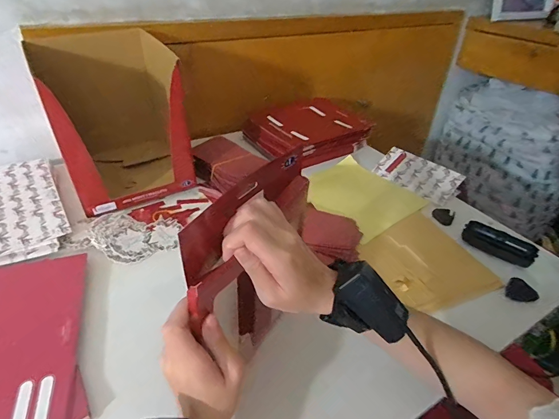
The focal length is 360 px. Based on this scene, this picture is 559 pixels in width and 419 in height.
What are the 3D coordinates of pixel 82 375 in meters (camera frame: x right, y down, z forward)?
(-0.222, 0.186, 0.402)

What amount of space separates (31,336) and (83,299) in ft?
0.218

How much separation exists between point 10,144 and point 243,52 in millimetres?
578

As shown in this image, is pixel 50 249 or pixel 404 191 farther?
pixel 404 191

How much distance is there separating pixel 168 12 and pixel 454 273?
29.00 inches

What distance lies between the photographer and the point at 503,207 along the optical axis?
1388 millimetres

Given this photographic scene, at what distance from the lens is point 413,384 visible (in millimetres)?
361

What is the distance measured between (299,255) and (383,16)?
103.0 cm

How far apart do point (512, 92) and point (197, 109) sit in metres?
1.157

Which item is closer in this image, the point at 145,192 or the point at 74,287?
the point at 74,287

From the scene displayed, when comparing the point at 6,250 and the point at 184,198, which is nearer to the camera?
the point at 6,250

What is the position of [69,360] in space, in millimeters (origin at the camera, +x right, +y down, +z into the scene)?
(-240, 173, 408)

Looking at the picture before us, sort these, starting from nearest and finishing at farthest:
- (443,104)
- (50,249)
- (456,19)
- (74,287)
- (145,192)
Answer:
(74,287) → (50,249) → (145,192) → (456,19) → (443,104)

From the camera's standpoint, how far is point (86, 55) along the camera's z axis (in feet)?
2.245

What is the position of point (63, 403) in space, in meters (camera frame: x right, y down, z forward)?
(-0.226, 0.203, 0.375)

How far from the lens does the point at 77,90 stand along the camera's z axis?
701mm

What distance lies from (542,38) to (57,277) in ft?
4.786

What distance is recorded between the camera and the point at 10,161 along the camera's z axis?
2.363 feet

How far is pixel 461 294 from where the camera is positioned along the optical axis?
0.536 m

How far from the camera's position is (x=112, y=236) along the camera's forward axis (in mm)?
571

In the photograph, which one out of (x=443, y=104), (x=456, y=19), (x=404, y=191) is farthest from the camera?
(x=443, y=104)

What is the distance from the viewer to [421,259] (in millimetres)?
584

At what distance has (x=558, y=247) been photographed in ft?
4.396
